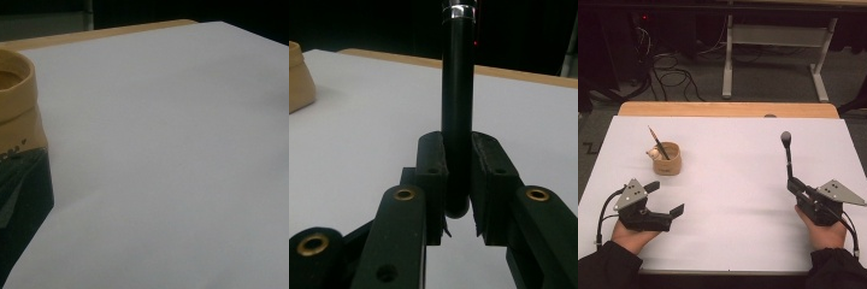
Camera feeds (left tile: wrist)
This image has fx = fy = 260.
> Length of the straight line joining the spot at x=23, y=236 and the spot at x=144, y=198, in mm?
about 122 mm
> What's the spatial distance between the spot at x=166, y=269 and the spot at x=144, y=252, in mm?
about 17 mm
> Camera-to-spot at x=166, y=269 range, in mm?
about 151 mm
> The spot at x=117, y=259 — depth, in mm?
about 153 mm
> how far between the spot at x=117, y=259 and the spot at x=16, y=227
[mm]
about 96 mm
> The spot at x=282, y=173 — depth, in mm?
about 223 mm
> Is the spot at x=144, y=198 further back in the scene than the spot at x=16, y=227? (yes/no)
yes
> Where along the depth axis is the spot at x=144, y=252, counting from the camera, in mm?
about 158 mm
